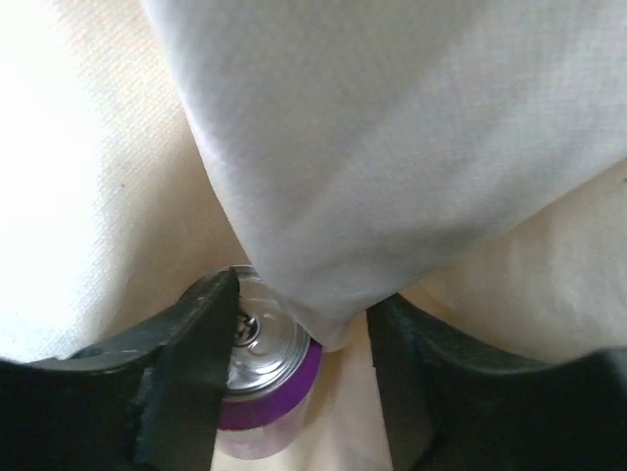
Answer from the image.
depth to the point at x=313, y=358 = 136 millimetres
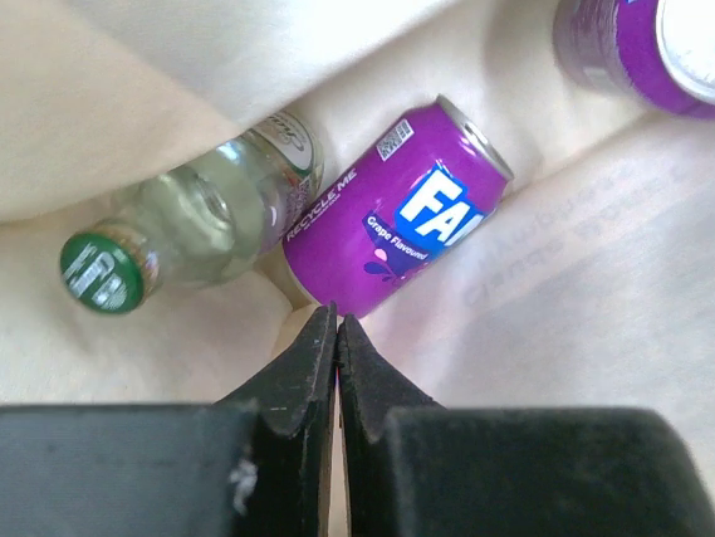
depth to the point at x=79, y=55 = 108 millimetres
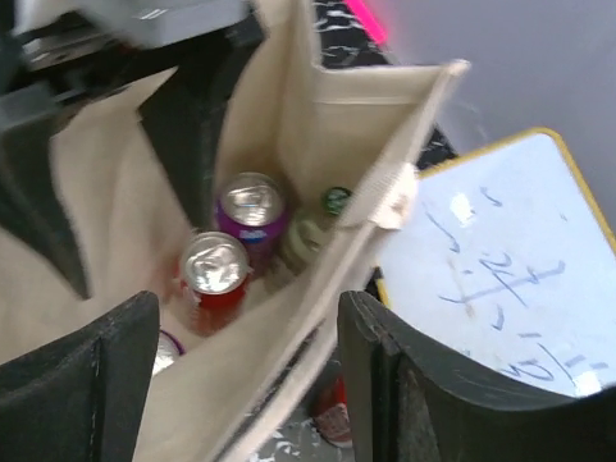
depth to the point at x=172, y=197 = 444 millimetres
